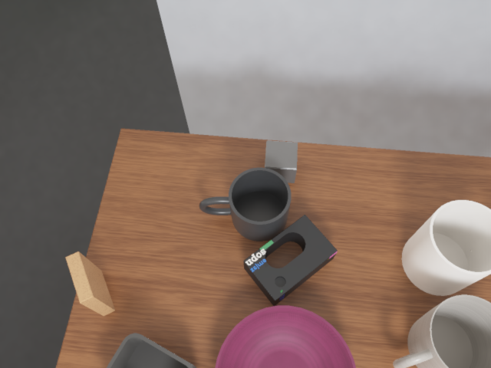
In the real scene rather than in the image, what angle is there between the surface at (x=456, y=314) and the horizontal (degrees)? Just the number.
86
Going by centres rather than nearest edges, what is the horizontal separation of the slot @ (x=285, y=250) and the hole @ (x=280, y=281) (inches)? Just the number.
1.6
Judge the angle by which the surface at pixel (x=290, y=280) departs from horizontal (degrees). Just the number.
0
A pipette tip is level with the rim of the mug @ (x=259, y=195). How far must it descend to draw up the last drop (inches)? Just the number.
2.5
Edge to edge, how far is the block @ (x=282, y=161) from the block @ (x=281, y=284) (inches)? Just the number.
2.5
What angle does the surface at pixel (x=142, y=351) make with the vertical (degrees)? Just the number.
90
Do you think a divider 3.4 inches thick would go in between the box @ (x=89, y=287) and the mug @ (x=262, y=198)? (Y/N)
Y.
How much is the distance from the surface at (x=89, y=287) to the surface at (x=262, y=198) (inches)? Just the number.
10.3
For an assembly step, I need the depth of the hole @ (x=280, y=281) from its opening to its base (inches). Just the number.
0.2
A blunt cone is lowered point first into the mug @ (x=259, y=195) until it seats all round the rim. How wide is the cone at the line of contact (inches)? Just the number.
2.9
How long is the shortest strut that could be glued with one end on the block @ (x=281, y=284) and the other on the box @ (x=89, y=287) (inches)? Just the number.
6.9
